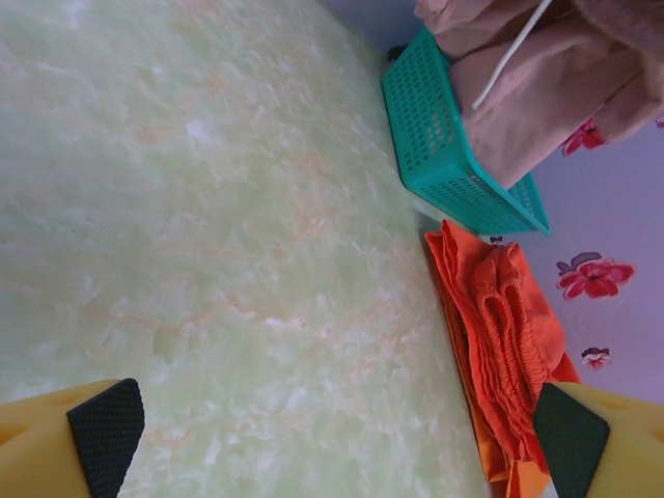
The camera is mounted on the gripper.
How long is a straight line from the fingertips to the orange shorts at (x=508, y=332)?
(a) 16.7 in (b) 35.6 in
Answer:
(a) 16.7 in
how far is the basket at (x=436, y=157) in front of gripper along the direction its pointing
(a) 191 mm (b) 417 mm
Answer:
(b) 417 mm
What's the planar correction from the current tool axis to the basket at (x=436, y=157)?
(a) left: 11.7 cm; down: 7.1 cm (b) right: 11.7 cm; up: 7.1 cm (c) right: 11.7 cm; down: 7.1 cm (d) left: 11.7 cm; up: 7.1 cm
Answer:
(c) right: 11.7 cm; down: 7.1 cm
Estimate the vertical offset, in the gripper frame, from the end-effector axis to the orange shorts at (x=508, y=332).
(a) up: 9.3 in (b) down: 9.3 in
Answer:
(b) down: 9.3 in
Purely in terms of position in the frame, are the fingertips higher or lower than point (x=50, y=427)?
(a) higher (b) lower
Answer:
(a) higher
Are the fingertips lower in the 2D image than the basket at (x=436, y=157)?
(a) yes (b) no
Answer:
(a) yes
